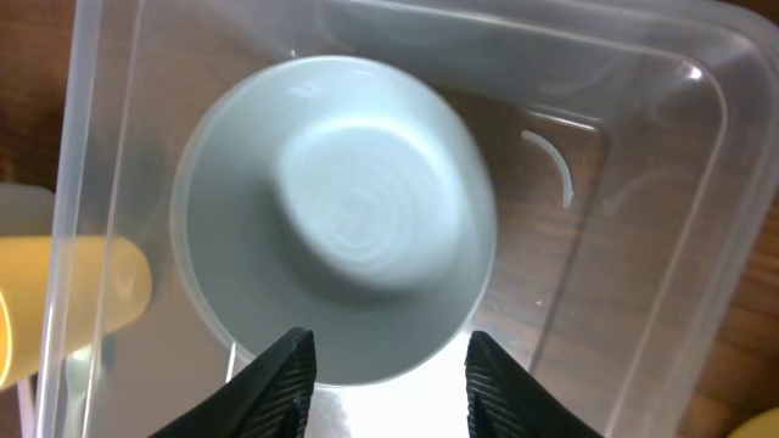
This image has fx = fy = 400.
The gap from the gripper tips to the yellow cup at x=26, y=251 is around 8.2 inches.
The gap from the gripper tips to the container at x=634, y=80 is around 6.0 inches.
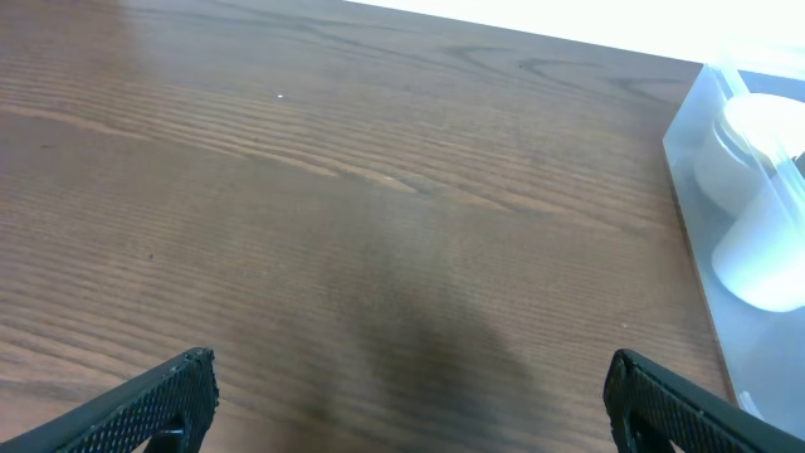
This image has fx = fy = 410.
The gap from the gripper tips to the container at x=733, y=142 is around 11.5 inches.
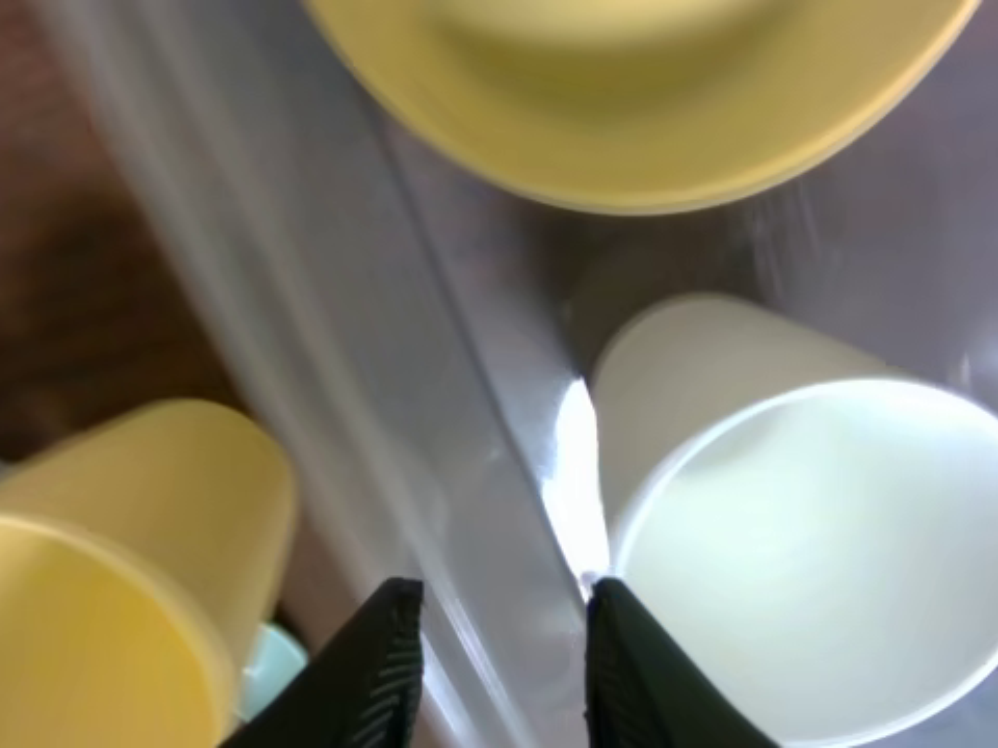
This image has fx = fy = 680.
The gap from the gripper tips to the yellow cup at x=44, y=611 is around 5.2 inches.
